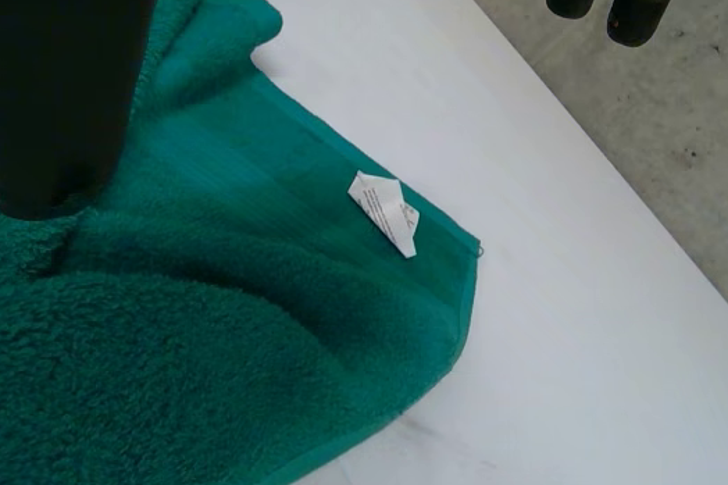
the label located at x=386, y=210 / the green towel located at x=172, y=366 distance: 17 centimeters
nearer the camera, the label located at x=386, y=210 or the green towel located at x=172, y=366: The green towel
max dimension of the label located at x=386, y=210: 5 centimeters
